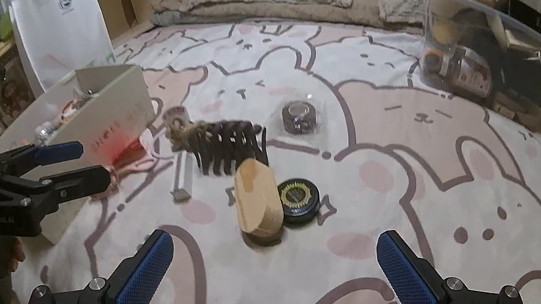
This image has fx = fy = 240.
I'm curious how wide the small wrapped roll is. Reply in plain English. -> Best guess: 46 mm.
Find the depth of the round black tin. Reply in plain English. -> 240 mm or so.
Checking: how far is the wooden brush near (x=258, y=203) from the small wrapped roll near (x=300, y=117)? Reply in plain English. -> 149 mm
